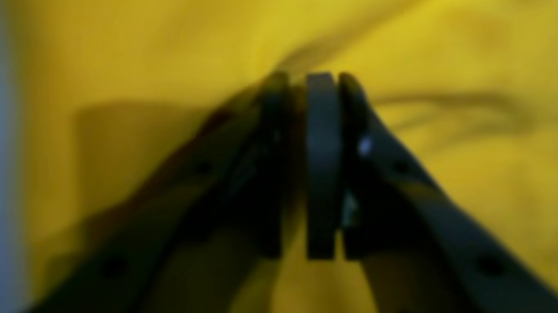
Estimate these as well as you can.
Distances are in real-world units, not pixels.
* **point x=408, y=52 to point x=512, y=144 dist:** 6.2 centimetres
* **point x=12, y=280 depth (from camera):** 11.0 centimetres
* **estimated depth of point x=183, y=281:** 7.4 centimetres
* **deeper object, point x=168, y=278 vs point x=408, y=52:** point x=408, y=52
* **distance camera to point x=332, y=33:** 14.0 centimetres
